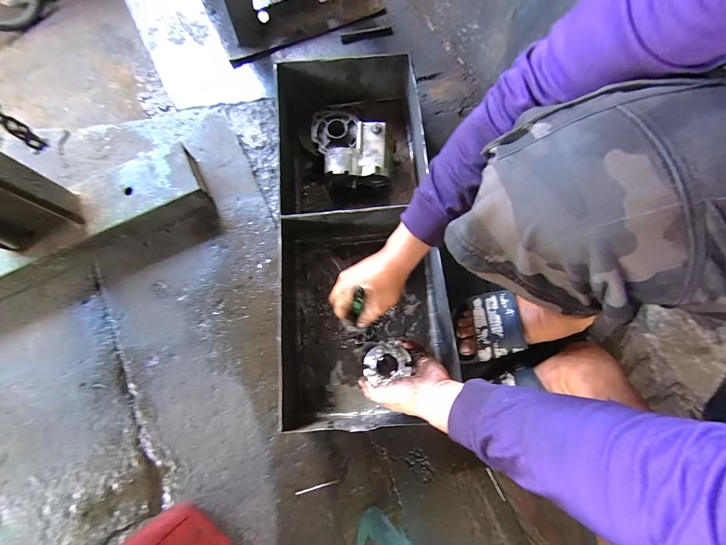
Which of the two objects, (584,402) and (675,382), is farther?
(675,382)

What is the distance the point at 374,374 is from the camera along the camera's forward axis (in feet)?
1.591

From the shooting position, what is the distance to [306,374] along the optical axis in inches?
22.84

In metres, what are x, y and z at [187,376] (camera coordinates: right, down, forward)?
(-0.330, 0.196, 0.589)

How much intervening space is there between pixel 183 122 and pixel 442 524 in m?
0.979

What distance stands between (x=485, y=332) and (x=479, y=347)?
27 millimetres

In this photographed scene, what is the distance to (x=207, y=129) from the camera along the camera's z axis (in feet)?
2.395

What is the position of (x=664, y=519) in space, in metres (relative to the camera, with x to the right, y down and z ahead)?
(0.195, 0.160, 0.202)

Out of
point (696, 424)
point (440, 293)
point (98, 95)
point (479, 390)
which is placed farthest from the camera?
point (98, 95)

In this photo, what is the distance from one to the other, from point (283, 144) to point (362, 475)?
664 millimetres

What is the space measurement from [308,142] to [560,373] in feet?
2.124

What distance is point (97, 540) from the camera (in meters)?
0.525

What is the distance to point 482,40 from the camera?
2.168 feet

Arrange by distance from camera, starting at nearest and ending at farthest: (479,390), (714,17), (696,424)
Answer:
1. (714,17)
2. (696,424)
3. (479,390)

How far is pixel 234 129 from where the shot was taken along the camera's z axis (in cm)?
73.0

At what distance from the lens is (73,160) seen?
0.720 metres

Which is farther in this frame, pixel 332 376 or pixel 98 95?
pixel 98 95

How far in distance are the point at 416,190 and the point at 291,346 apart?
362mm

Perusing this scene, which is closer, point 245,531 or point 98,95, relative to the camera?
point 245,531

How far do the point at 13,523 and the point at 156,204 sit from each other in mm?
600

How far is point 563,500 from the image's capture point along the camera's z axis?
25.4 centimetres

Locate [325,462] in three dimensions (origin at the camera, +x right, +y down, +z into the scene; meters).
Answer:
(-0.067, 0.337, 0.556)

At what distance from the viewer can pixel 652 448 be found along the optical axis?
22.7cm
